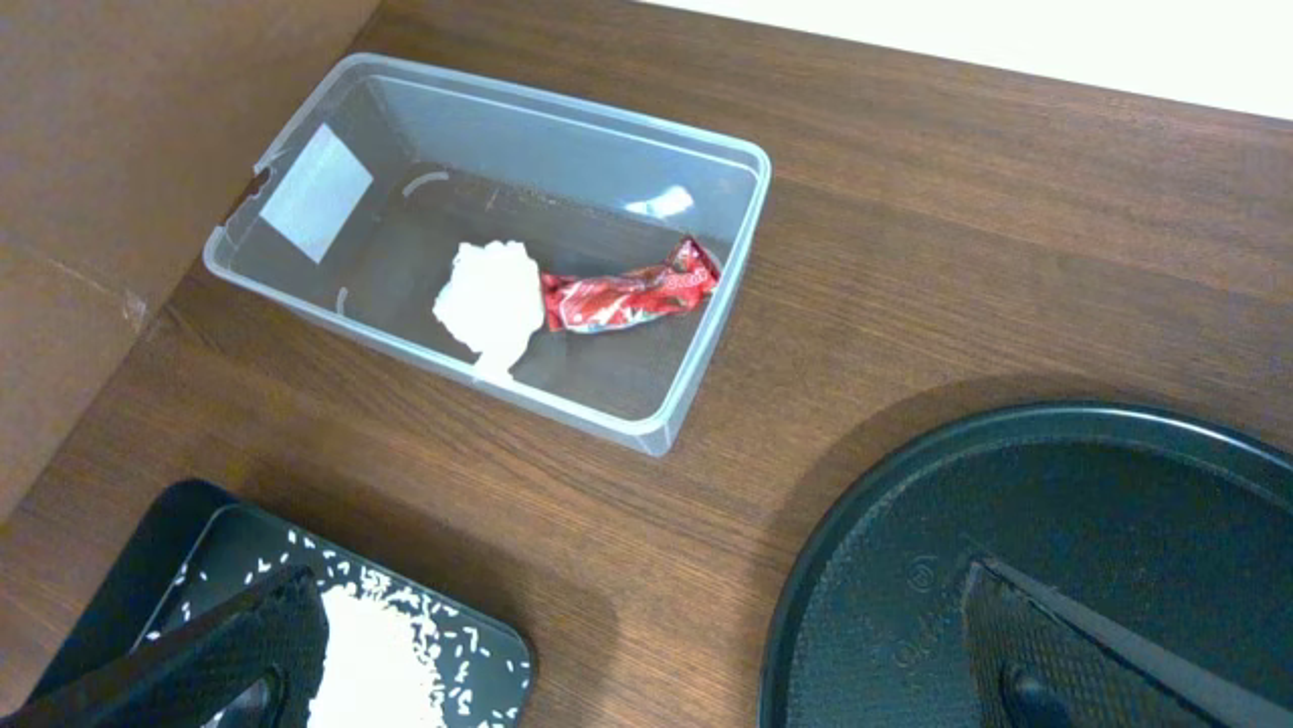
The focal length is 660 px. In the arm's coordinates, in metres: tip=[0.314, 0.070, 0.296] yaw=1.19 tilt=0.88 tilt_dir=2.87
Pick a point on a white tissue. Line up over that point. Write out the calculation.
White tissue: at (487, 310)
Where the gripper would land: (717, 640)
Offset right in the picture ≈ -0.147 m
Offset up in the picture ≈ 0.205 m
Picture right, in the arm's axes = (cos(yaw), sin(yaw)) = (cos(1.19), sin(1.19)) = (0.372, 0.928)
Picture up, in the arm's axes = (-sin(yaw), cos(yaw)) = (-0.928, 0.372)
Move = offset right × picture right + offset up × picture up = -0.147 × (0.372, 0.928) + 0.205 × (-0.928, 0.372) = (-0.245, -0.060) m
New position = tip + move = (0.314, 0.070) + (-0.245, -0.060) = (0.069, 0.010) m
Distance to move = √((-0.245)² + (-0.060)²) = 0.252 m
Lined up before the move (within 0.02 m)? 0.252 ≥ 0.02, so no
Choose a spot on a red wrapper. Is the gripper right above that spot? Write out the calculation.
Red wrapper: at (609, 302)
Where the gripper would land: (717, 640)
Offset right in the picture ≈ -0.063 m
Offset up in the picture ≈ 0.205 m
Picture right, in the arm's axes = (cos(yaw), sin(yaw)) = (cos(1.19), sin(1.19)) = (0.372, 0.928)
Picture up, in the arm's axes = (-sin(yaw), cos(yaw)) = (-0.928, 0.372)
Move = offset right × picture right + offset up × picture up = -0.063 × (0.372, 0.928) + 0.205 × (-0.928, 0.372) = (-0.214, 0.018) m
New position = tip + move = (0.314, 0.070) + (-0.214, 0.018) = (0.100, 0.088) m
Distance to move = √((-0.214)² + 0.018²) = 0.215 m
Lined up (within 0.02 m)? 0.215 ≥ 0.02, so no
